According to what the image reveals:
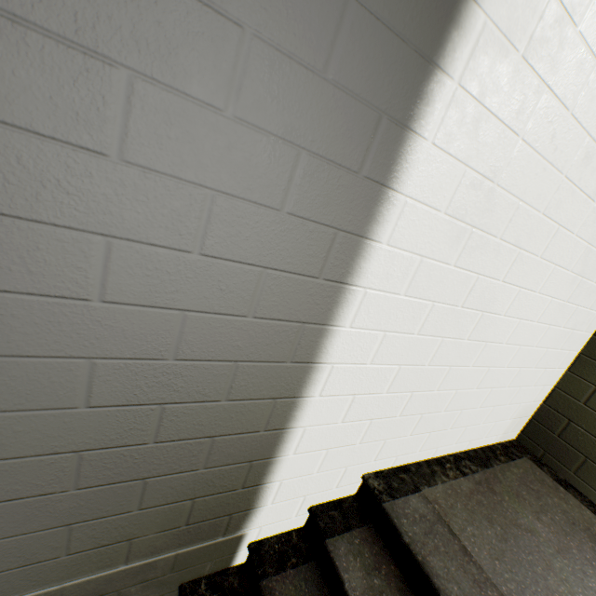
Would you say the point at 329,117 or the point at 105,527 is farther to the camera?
the point at 105,527

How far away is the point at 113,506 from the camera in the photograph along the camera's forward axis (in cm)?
103

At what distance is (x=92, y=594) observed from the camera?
46.9 inches

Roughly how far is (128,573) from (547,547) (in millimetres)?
2163

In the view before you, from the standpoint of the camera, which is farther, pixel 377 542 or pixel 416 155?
pixel 377 542

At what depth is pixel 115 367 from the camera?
0.82 m

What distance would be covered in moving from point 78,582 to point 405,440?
1.61m

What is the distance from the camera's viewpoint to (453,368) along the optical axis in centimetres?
162

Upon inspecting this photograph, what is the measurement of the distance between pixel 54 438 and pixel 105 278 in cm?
51

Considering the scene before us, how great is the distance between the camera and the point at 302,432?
1304mm

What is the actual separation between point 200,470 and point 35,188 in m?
1.05

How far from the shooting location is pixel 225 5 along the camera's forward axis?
1.93 ft

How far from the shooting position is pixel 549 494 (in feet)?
6.92

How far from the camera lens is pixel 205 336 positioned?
2.93 feet

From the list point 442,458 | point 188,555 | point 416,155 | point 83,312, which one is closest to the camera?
point 83,312

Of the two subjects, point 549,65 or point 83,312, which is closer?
point 83,312

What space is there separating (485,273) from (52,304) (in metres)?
1.58

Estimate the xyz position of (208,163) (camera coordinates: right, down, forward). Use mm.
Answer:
(-210, -314, 695)

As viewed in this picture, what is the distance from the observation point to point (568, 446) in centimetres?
234

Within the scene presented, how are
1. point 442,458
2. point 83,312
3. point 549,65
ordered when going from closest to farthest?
point 83,312 < point 549,65 < point 442,458

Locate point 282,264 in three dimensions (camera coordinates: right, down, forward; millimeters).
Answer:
(-46, -102, 895)

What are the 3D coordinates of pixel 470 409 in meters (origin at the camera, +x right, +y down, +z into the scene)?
(1.14, 0.73, 1.96)

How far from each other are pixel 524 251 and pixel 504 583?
1.56 m
